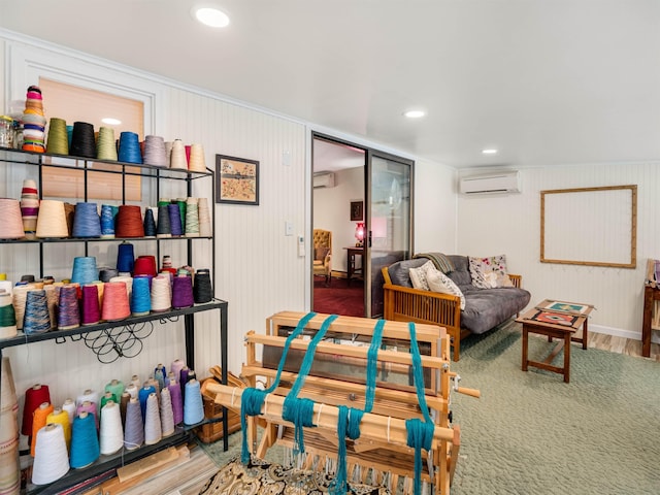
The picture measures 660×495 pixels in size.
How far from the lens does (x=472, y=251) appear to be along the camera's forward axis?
5.36 meters

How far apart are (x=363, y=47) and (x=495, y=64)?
0.75 m

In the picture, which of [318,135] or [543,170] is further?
[543,170]

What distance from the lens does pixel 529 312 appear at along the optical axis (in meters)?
3.36

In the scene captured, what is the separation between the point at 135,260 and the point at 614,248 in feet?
17.0

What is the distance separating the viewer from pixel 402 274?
389 cm

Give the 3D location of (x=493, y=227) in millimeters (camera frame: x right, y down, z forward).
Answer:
(2427, -299, 5152)

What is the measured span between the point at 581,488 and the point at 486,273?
10.7 ft

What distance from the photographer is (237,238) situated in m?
2.54

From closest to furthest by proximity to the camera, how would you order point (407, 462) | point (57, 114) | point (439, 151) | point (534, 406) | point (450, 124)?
point (407, 462), point (57, 114), point (534, 406), point (450, 124), point (439, 151)

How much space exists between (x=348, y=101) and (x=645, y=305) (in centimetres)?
369

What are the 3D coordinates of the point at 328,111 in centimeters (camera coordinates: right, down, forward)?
(-1, -107, 275)

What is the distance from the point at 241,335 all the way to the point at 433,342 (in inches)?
67.7

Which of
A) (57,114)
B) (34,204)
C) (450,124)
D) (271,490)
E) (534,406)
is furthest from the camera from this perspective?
(450,124)

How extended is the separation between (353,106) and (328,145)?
216 centimetres

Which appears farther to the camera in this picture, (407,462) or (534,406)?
(534,406)

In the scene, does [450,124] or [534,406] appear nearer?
[534,406]

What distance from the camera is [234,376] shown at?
2328 mm

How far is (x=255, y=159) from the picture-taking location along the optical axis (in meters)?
2.65

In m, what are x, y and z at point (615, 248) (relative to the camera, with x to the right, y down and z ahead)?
(3.52, 0.01, 4.29)

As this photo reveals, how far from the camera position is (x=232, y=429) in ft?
7.09

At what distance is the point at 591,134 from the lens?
3182 mm

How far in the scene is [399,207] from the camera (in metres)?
4.45
